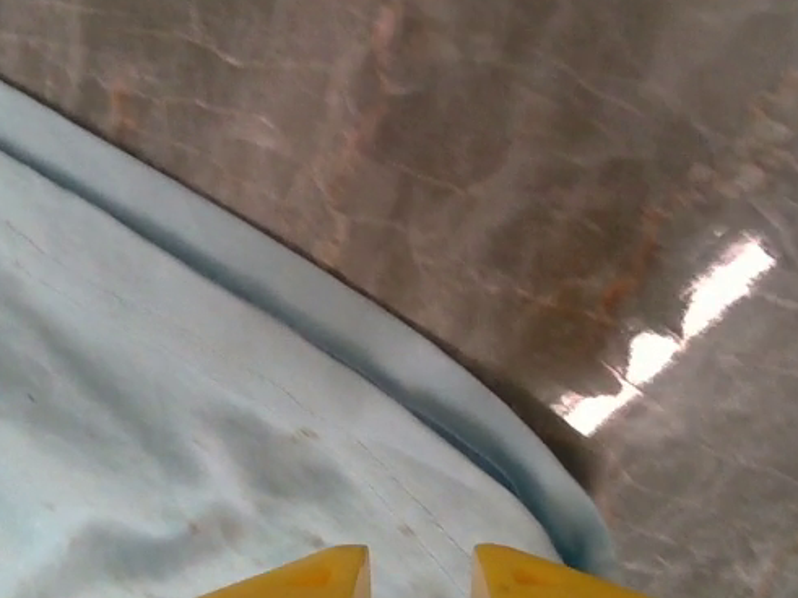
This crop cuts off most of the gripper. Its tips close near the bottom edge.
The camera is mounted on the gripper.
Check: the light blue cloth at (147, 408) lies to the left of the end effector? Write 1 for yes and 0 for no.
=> 1
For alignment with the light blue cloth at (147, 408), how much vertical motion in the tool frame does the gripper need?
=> Up by 0.5 centimeters
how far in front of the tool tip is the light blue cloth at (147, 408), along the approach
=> 3.7 centimeters
